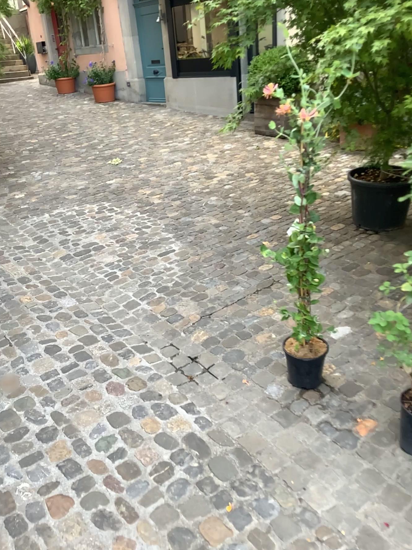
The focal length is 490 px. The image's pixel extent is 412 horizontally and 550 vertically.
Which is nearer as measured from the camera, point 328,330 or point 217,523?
point 217,523

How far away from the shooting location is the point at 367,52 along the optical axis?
239cm

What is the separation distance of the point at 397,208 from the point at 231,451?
2674 millimetres

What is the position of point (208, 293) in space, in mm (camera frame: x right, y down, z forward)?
(13, 121, 3160)

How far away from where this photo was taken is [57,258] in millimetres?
3775

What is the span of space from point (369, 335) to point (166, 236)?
2.01 m

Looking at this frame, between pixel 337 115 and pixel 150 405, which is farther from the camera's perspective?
pixel 337 115

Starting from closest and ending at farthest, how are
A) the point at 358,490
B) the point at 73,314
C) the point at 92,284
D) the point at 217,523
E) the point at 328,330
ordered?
the point at 217,523
the point at 358,490
the point at 328,330
the point at 73,314
the point at 92,284

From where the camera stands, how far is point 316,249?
207 centimetres

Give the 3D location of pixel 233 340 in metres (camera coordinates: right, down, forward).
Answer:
(0.15, 0.36, 2.69)

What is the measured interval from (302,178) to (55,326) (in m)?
1.75

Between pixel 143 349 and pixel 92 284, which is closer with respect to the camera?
pixel 143 349

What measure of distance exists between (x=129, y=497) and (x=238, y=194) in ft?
11.6

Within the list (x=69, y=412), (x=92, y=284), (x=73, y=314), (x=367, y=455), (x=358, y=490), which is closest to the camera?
(x=358, y=490)

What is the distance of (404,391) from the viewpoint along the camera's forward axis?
1890 mm

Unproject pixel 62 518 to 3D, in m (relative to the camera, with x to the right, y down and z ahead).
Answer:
(-0.50, 0.85, 1.72)

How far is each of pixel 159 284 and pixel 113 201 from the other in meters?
1.90

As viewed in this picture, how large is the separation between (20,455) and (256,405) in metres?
1.02

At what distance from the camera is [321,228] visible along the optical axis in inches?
157

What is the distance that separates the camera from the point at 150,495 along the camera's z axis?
5.86 ft

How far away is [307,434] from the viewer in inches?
80.8

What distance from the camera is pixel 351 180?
3.82 m

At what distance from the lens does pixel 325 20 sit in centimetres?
330
